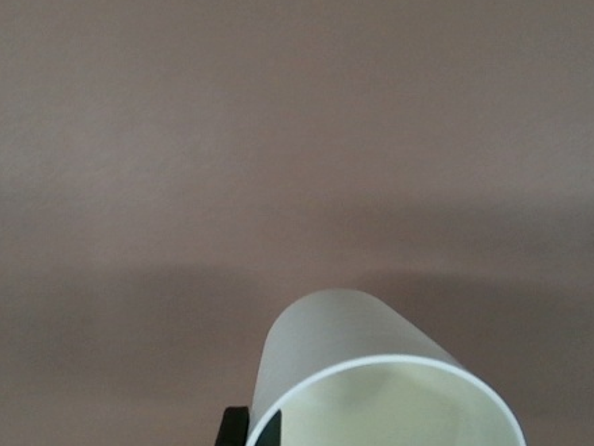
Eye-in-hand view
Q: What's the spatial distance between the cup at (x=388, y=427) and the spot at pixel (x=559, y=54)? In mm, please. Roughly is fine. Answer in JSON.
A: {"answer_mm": 237}
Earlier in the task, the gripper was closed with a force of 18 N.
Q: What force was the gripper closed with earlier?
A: 18 N
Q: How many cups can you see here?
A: Just one cup
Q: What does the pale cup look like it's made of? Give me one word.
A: Paper
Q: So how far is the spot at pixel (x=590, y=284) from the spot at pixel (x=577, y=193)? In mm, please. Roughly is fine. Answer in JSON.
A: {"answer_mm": 56}
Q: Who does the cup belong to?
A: I can't tell from the photo who owns the cup.
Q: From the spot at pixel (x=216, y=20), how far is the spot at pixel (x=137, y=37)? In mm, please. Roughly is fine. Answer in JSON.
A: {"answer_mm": 47}
